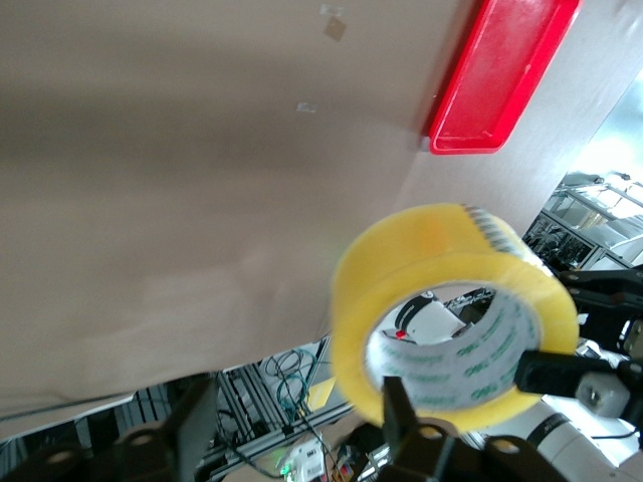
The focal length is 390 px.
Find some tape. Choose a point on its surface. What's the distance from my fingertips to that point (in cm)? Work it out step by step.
Where the fingertips would meet: at (300, 392), depth ≈ 16.4 cm
Tape: at (440, 246), depth ≈ 23.2 cm
Forward = object depth - fingertip depth = 23.2 - 16.4 = 6.8 cm
Right of the fingertips ≈ 7.9 cm
Down from the fingertips ≈ -6.2 cm
Distance = √(forward² + right² + down²) = √(6.8² + 7.9² + (-6.2)²) = 12.1 cm
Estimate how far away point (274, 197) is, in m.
0.671
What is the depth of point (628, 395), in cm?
27.4
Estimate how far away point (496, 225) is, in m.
0.257
